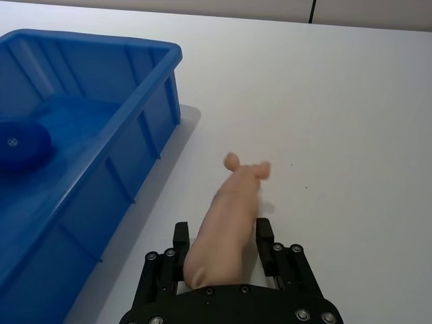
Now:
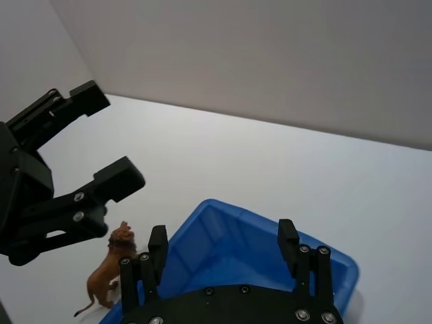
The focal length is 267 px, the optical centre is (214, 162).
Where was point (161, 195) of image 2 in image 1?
out of view
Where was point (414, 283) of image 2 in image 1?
[242, 94]
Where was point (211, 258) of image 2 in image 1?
[39, 112]
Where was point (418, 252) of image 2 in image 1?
[246, 76]
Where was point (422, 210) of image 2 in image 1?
[250, 52]
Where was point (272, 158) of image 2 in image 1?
[117, 33]
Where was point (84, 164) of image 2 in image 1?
out of view
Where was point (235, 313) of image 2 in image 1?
on the gripper
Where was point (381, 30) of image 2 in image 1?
out of view
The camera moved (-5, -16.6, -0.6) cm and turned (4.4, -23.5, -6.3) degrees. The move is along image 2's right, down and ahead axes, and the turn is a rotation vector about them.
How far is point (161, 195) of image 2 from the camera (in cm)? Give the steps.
Same point in image 1: out of view, so can't triangulate
Depth by eye ≈ 46.7 cm
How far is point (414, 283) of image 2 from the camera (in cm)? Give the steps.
Same point in image 1: (242, 94)
Lens distortion: small
Without the rotation = (242, 94) rotated by (-4.4, 23.5, 6.3) degrees = (371, 118)
Disparity in y = 118 - 283 = -165 px
Pixels from centre = 118 - 162 = -44 px
Depth = (focal length × move down - pixels from centre × move ahead) / disparity = (267 × (-16.6) - (-44) × (-0.6)) / (-165) = (-4432.2 - 26.4) / (-165) = -4458.6 / (-165) = 27.0 cm
